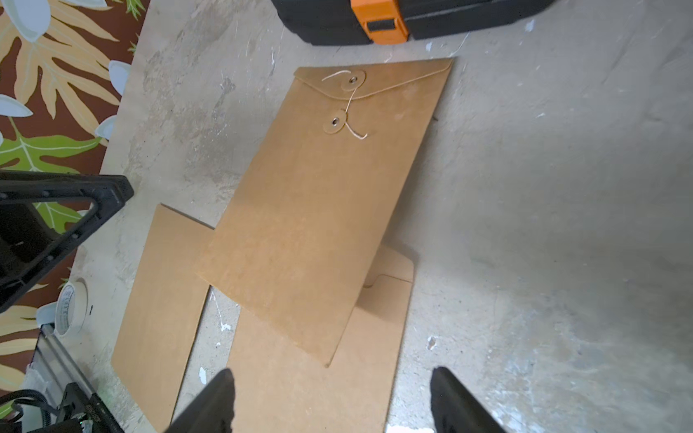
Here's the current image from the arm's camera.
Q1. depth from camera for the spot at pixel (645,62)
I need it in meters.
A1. ~0.181 m.

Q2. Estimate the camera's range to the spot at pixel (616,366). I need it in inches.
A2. ~6.2 in.

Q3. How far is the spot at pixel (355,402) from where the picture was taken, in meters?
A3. ~0.216 m.

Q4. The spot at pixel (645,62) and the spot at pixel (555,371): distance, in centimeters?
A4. ~18.3 cm.

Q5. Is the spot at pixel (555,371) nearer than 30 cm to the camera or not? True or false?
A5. True.

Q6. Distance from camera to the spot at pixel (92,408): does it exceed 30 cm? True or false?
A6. True.

